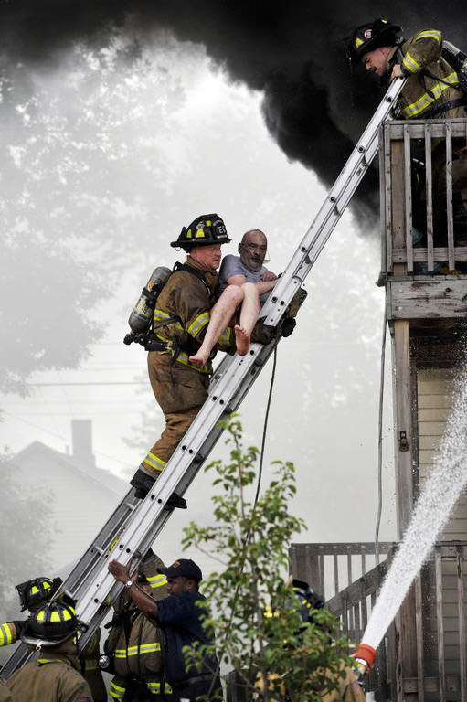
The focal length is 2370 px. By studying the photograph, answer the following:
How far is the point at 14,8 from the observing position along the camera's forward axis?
108ft

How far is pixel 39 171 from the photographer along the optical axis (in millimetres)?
64312

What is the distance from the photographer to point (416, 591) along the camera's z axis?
1488 cm

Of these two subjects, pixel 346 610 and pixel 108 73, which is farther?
pixel 108 73

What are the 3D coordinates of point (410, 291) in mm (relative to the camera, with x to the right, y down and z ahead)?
(1165, -393, 15547)

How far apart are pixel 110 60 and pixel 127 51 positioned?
16236mm

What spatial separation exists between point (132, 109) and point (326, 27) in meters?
39.3

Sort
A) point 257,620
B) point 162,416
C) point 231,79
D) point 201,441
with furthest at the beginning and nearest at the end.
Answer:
point 162,416
point 231,79
point 201,441
point 257,620

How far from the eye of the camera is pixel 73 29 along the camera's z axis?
34000mm

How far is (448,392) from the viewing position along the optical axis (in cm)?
2041

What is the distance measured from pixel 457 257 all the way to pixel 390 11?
45.3 feet

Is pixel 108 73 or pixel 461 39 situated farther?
pixel 108 73

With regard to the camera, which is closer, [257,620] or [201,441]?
[257,620]

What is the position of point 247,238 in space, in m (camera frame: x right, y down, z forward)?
(0.09, -0.76, 15.97)

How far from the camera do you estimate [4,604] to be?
56844 millimetres

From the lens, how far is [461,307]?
50.9 feet

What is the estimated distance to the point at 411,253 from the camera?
611 inches

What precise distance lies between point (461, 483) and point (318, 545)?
1.33 meters

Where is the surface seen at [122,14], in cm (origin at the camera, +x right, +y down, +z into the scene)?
(-166, -501, 3519)

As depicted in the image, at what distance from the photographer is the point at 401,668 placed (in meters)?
15.0

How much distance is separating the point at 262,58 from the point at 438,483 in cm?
1307

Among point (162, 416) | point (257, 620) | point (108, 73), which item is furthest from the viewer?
point (162, 416)

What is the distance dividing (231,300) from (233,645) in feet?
17.6
